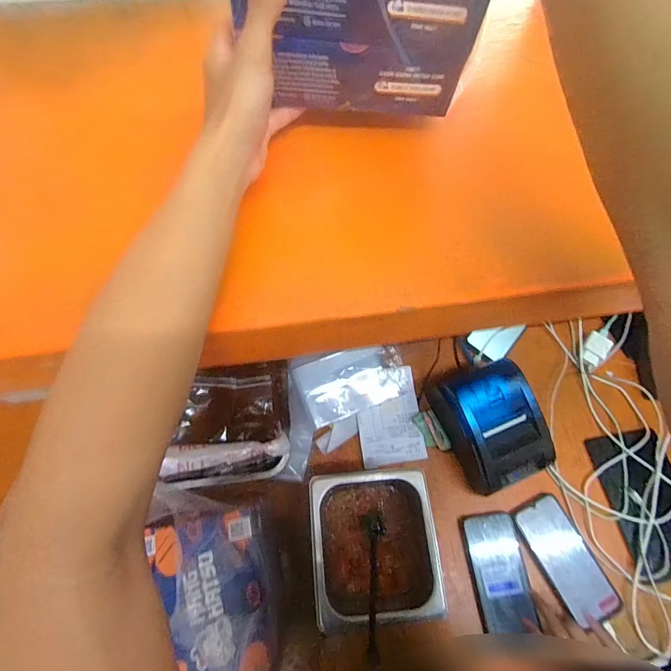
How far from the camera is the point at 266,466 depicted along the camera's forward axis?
580 millimetres

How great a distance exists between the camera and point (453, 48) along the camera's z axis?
0.917 ft

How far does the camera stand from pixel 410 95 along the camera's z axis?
1.020ft

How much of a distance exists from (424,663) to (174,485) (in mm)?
435

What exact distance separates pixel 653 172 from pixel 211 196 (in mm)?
244

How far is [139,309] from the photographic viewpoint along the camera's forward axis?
0.199 m

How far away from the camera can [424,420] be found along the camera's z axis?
0.622m

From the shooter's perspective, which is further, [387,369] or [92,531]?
[387,369]

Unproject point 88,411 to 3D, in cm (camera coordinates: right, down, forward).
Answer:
(-11.3, 3.5, 17.2)

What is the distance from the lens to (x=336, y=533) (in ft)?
1.786

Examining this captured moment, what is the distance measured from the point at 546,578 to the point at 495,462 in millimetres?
193

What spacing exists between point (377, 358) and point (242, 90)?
46.0 cm

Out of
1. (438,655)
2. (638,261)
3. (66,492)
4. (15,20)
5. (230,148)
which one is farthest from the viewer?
(438,655)

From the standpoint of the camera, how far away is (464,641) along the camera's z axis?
20.97 inches

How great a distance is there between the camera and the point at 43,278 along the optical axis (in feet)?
1.015

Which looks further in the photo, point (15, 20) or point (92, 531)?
point (15, 20)

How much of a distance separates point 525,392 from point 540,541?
23.1cm

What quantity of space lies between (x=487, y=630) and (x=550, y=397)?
373mm

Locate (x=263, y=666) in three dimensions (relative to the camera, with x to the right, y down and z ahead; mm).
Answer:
(-74, 342, 389)

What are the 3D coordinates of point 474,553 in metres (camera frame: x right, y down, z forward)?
(0.209, 0.329, 0.567)

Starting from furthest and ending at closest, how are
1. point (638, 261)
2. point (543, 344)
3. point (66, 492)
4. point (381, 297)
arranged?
point (543, 344) → point (381, 297) → point (638, 261) → point (66, 492)

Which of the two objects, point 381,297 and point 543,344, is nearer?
point 381,297

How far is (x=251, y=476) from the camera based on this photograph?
57.5 cm
